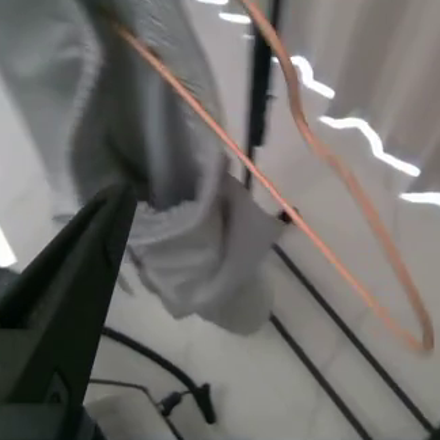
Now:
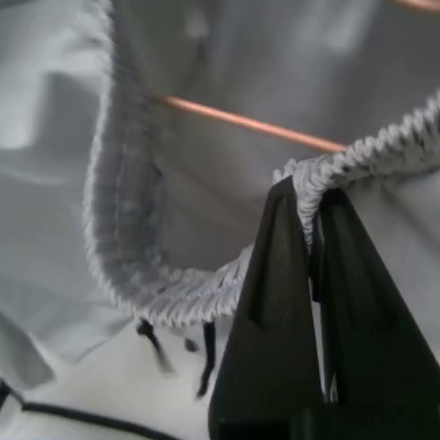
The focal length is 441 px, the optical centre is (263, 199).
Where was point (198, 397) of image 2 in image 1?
[186, 326]
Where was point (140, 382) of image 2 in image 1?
[136, 302]
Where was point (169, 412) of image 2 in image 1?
[157, 333]
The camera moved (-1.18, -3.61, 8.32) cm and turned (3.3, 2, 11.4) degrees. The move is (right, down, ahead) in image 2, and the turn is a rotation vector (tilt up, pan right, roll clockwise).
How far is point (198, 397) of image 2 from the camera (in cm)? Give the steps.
Match in image 1: (186, 326)
Lens distortion: small
With the camera's turn undone = (186, 326) rotated by (-3.3, -2, -11.4) degrees = (198, 369)
Shift in y = 369 − 397 = -28 px
Pixels from centre = 369 − 199 = 170 px
Depth = (focal length × move down − pixels from centre × move ahead) / shift = (441 × (-3.61) − 170 × 8.32) / (-28) = (-1592.01 − 1414.4) / (-28) = -3006.41 / (-28) = 107.4 cm
